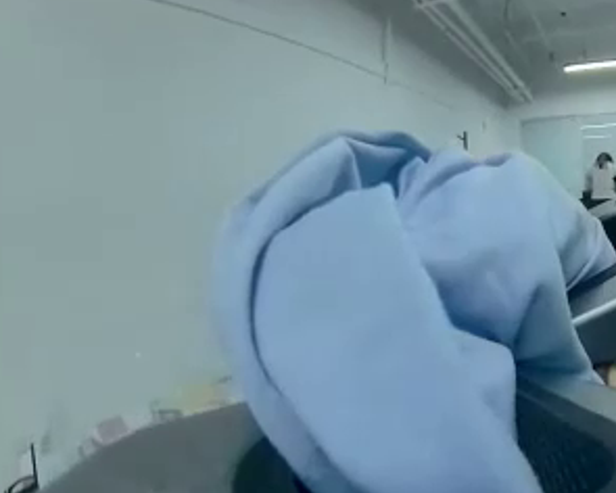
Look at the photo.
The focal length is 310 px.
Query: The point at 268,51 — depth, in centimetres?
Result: It's 173 cm away.
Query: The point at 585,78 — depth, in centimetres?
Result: It's 322 cm away.
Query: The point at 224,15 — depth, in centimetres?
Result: It's 153 cm away.
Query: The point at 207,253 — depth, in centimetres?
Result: It's 165 cm away.
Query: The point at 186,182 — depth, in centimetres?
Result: It's 155 cm away.
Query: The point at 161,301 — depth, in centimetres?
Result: It's 152 cm away.
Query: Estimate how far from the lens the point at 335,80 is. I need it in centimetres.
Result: Looks like 207 cm.
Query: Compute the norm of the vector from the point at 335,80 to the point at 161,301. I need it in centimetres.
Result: About 170 cm apart.
